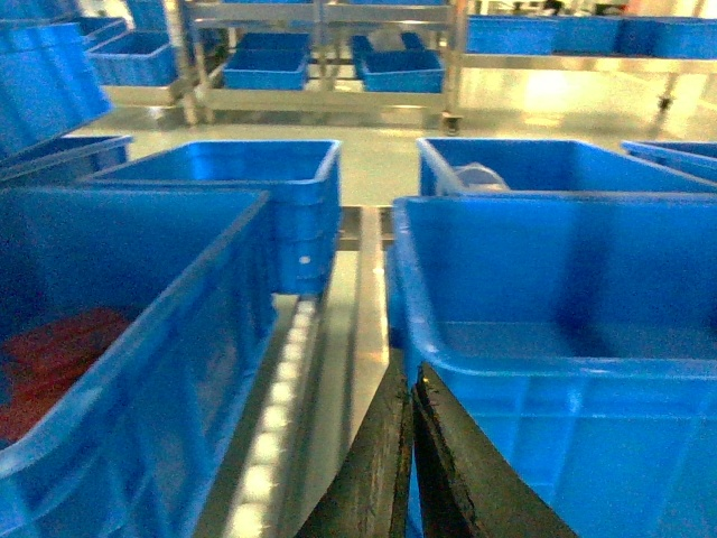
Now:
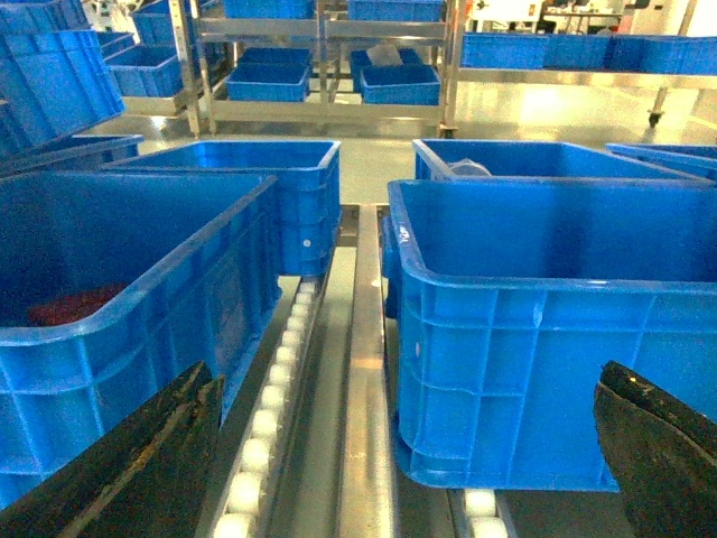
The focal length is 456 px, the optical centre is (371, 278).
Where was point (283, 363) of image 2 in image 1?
[280, 404]
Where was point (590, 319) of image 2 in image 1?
[637, 406]
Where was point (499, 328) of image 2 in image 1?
[528, 416]
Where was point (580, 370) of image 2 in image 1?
[621, 458]
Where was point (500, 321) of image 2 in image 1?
[529, 405]
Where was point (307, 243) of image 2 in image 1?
[305, 260]
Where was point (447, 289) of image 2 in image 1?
[469, 376]
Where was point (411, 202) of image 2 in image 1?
[417, 221]
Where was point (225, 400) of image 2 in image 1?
[214, 458]
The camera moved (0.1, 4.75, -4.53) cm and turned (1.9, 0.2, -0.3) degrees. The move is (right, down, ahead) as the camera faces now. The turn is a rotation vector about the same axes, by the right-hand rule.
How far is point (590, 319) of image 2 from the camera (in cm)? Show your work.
Match in image 1: (637, 406)
Lens distortion: small
Without the rotation = (637, 406) rotated by (-1.9, -0.2, 0.3) degrees = (637, 424)
Parallax in y = 424 − 319 = 105 px
Pixels from centre = 424 − 278 = 146 px
Depth = (focal length × move down − pixels from centre × move ahead) ÷ parallax = (456 × 4.75 − 146 × (-4.53)) ÷ 105 = (2166 − (-661.38)) ÷ 105 = 2827.38 ÷ 105 = 26.9 cm
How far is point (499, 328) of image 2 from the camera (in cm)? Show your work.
Match in image 1: (528, 416)
Lens distortion: small
Without the rotation = (528, 416) rotated by (-1.9, -0.2, 0.3) degrees = (527, 433)
Parallax in y = 433 − 328 = 105 px
Pixels from centre = 433 − 278 = 155 px
Depth = (focal length × move down − pixels from centre × move ahead) ÷ parallax = (456 × 4.75 − 155 × (-4.53)) ÷ 105 = (2166 − (-702.15)) ÷ 105 = 2868.15 ÷ 105 = 27.3 cm
